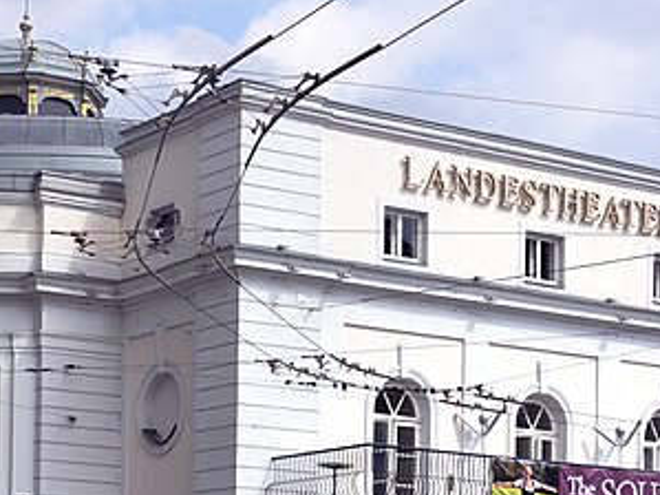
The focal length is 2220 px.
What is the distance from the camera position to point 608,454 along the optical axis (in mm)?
42815

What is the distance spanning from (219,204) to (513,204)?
6.07 meters

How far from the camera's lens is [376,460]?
38.5 meters

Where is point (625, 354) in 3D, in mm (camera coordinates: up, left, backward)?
(-2074, -5706, -43291)

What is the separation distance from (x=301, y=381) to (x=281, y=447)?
1.20 metres

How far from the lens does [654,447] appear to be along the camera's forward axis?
43938 mm

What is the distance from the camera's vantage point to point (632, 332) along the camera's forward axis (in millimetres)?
43410

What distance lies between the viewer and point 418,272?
1580 inches

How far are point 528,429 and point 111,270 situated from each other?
8409mm

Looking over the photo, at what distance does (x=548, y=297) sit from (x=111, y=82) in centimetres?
1165

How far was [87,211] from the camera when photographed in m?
41.4

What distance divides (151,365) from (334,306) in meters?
3.81

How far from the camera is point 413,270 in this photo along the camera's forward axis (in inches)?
1579

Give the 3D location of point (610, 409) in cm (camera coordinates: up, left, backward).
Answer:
(-312, -538, -4298)

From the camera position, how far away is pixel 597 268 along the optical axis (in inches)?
1692

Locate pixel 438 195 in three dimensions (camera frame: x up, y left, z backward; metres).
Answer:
(0.94, -1.96, -40.71)

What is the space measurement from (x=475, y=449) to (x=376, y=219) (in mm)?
4684

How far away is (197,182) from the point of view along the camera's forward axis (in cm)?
3958
